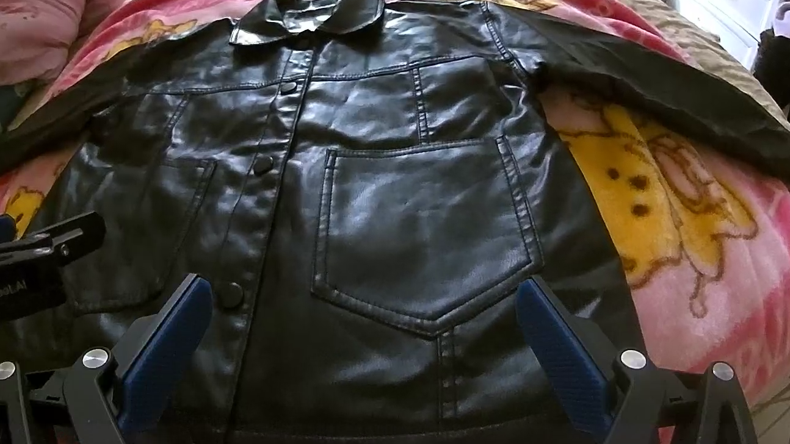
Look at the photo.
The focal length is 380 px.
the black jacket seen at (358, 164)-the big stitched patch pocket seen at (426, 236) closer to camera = the big stitched patch pocket
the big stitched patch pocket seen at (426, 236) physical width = 13.0 cm
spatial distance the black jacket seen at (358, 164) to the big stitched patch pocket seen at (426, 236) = 8.3 cm
